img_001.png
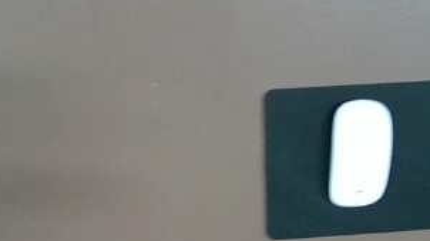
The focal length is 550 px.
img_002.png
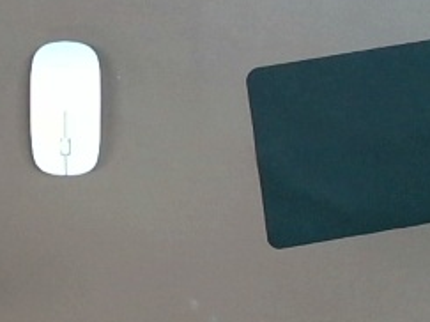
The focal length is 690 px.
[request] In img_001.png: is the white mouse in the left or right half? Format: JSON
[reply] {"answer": "right"}
